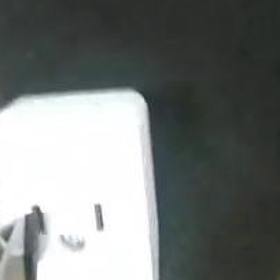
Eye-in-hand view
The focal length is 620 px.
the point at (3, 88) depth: 0.121 m
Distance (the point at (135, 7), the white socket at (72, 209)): 0.040 m
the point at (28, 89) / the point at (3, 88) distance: 0.005 m
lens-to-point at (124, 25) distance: 0.119 m
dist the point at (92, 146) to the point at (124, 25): 0.026 m
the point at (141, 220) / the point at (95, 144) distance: 0.016 m
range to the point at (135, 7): 0.118 m
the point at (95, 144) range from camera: 0.108 m
